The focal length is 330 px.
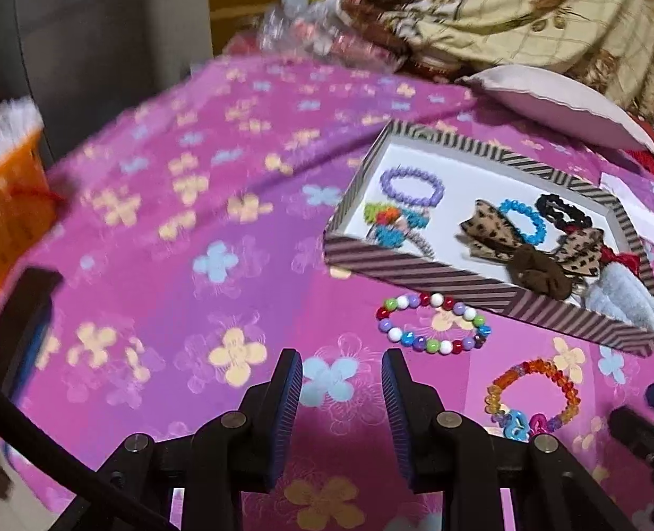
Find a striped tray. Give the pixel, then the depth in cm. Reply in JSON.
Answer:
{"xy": [449, 285], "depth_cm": 22.4}

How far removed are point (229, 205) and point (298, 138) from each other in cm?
16.2

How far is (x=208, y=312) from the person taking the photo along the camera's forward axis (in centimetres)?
23.0

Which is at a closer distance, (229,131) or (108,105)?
(229,131)

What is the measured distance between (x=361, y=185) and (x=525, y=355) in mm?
213

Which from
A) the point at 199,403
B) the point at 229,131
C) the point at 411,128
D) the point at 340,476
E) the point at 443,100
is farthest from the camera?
the point at 443,100

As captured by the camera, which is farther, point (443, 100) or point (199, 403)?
point (443, 100)

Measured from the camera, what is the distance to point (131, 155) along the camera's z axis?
0.40 m

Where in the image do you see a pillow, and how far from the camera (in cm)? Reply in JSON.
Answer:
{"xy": [556, 104], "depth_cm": 40.1}

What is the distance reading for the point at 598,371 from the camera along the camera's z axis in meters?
0.19

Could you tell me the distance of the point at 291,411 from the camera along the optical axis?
0.318ft

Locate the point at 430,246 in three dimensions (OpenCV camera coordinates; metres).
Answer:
(0.090, -0.017, 0.274)

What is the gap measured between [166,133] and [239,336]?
0.39 metres

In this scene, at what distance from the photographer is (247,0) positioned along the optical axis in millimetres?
942

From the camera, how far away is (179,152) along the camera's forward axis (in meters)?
0.40

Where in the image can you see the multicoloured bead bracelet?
[441,347]

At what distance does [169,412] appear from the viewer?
0.583 ft

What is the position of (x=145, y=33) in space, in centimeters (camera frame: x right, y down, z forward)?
(-89.4, -112.5, 110.1)

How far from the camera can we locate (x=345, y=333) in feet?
0.72

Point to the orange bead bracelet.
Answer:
[537, 367]

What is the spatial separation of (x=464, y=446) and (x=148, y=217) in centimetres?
32.5
